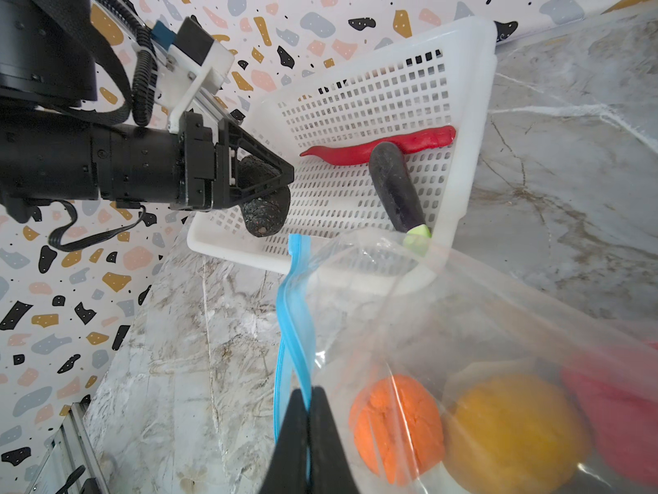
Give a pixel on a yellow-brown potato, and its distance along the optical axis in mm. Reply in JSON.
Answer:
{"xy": [513, 431], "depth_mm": 182}

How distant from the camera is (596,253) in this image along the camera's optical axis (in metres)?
0.235

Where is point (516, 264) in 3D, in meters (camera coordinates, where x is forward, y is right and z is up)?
(0.258, 0.164, -0.015)

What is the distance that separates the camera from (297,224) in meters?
0.428

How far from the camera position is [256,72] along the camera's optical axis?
0.584m

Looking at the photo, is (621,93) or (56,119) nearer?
(56,119)

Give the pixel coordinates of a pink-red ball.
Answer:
[645, 419]

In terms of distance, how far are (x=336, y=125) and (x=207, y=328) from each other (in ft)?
1.187

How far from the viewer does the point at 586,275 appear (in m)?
0.232

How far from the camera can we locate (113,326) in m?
0.601

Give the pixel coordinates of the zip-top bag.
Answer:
(475,308)

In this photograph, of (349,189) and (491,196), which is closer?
(491,196)

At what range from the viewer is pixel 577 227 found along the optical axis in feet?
0.814

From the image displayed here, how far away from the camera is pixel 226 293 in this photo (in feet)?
1.469

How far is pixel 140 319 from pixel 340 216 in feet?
1.592

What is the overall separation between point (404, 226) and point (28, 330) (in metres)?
0.712

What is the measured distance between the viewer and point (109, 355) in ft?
1.966

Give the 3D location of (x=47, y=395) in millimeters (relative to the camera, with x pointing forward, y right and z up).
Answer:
(524, -574, -283)

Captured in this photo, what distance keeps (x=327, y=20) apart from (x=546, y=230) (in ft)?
1.410

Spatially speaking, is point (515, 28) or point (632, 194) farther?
point (515, 28)
